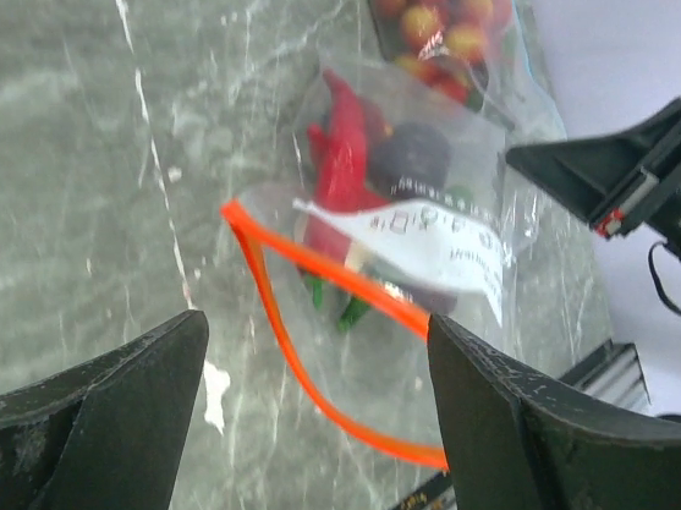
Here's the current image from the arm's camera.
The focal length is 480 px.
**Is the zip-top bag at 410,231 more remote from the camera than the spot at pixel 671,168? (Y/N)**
N

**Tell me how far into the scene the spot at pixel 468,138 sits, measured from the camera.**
Depth: 37.7 centimetres.

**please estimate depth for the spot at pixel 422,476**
Depth: 37.0 centimetres.

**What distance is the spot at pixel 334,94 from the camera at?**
Depth: 34.0 centimetres.

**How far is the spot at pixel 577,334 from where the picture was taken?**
Approximately 59.2 centimetres.

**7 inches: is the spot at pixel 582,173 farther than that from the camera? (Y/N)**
Y

